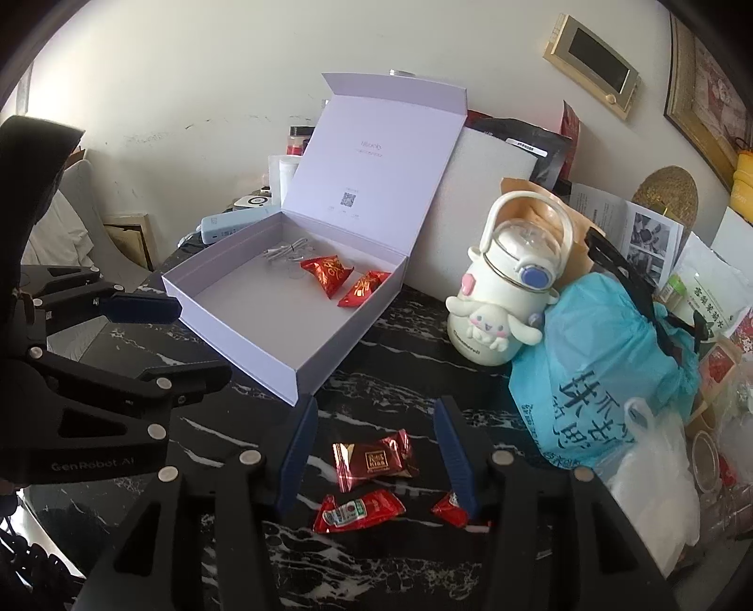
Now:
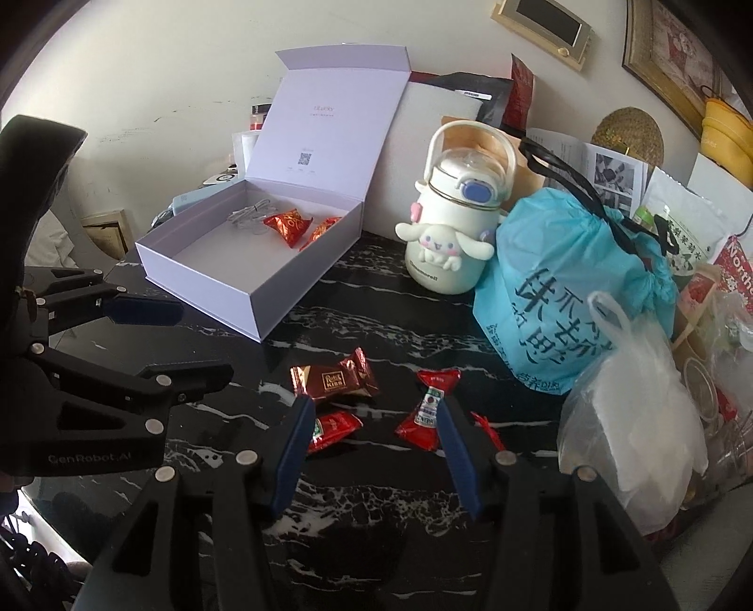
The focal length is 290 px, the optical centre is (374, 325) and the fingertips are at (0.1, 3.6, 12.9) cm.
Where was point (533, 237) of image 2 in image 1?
[584, 335]
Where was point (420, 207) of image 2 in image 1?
[473, 281]
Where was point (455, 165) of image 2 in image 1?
[515, 242]
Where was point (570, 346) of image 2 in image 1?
[599, 440]
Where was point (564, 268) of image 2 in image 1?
[609, 373]
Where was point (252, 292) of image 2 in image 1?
[299, 367]
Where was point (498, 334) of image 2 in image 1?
[532, 415]
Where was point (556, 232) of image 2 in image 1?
[606, 333]
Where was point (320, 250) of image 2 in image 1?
[365, 313]
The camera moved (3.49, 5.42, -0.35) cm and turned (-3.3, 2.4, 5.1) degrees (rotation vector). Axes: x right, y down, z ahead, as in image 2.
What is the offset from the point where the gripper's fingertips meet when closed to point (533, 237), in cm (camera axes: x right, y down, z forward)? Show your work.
Same point in image 1: (584, 335)
Lens distortion: too large to triangulate
Depth ≈ 20.4 cm
Right of the camera ≈ 13.1 cm
Down from the camera ≈ -7.2 cm
Offset = (right, down, depth) − fingertips = (13.1, -7.2, 20.4) − (0.1, 3.6, 12.9) = (13.0, -10.8, 7.5) cm
Is that point where the fingertips would close? no
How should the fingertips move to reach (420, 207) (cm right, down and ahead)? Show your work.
Same point in image 1: (473, 281)
Lens distortion: too large to triangulate
Depth ≈ 28.0 cm
Right of the camera ≈ 4.8 cm
Down from the camera ≈ -12.1 cm
Offset = (right, down, depth) − fingertips = (4.8, -12.1, 28.0) − (0.1, 3.6, 12.9) = (4.7, -15.7, 15.1) cm
Is that point where the fingertips would close? no
